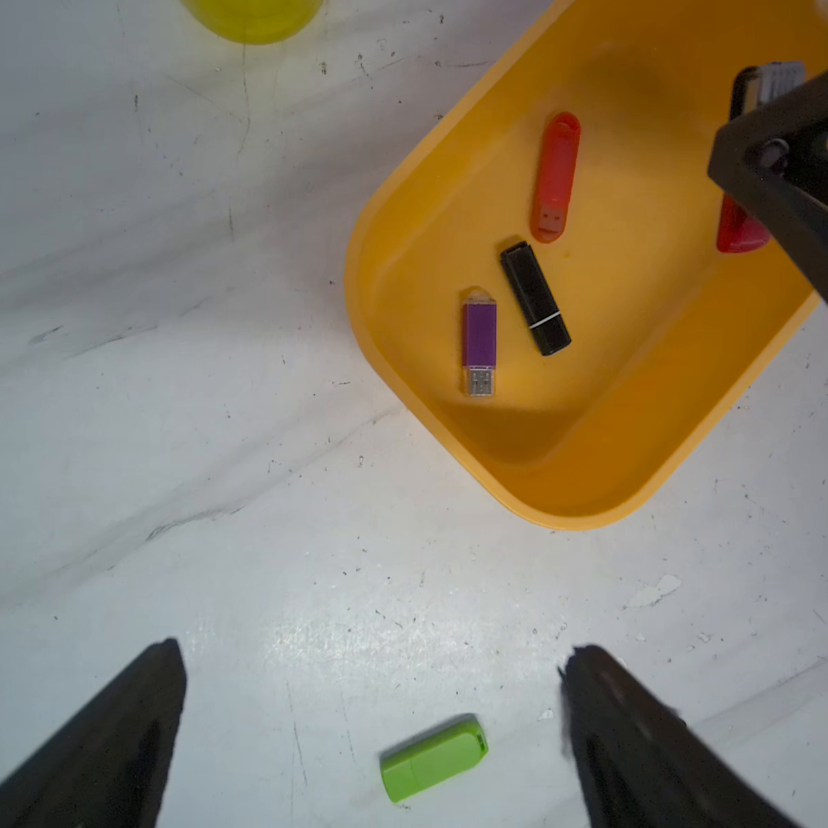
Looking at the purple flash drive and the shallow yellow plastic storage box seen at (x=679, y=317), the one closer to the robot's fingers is the purple flash drive.
